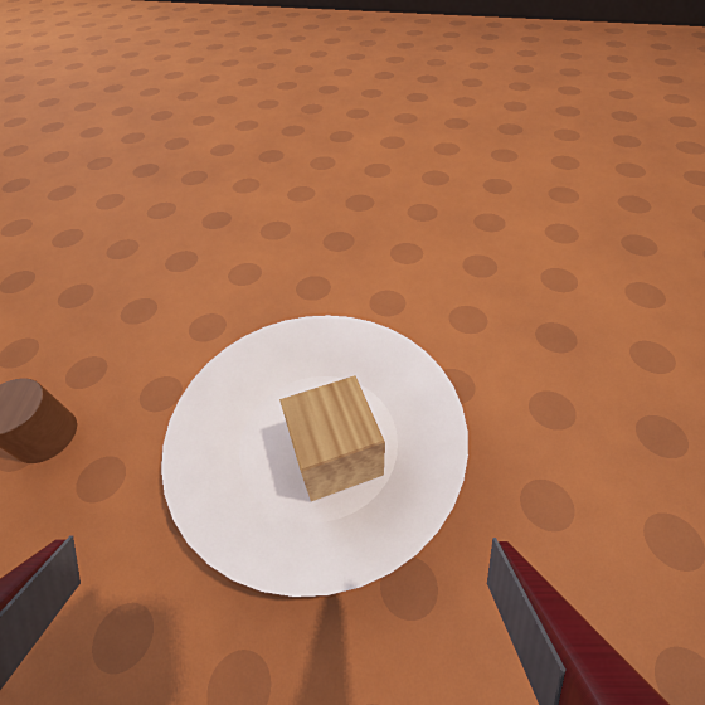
**Question:** Distance from the cube near (334, 437) to the cylinder near (33, 422), in cm? Round it.
**Answer:** 15

**Question:** Please tell me the depth of the plate near (258, 476) as seen from the camera. (Unit: cm) Round it.
**Answer:** 21

**Question:** Could you check which is nearer to the camera, the cube near (334, 437) or the surface at (628, 418)?
**Answer:** cube near (334, 437)

**Question:** Say which is nearer to the lens: the cylinder near (33, 422) or the surface at (203, 204).
**Answer:** cylinder near (33, 422)

**Question:** dist the surface at (290, 515) to the surface at (628, 418), in cm? Round it.
**Answer:** 18

**Question:** Measured from the camera, is the surface at (157, 194) farther than the surface at (480, 433)?
**Answer:** Yes.

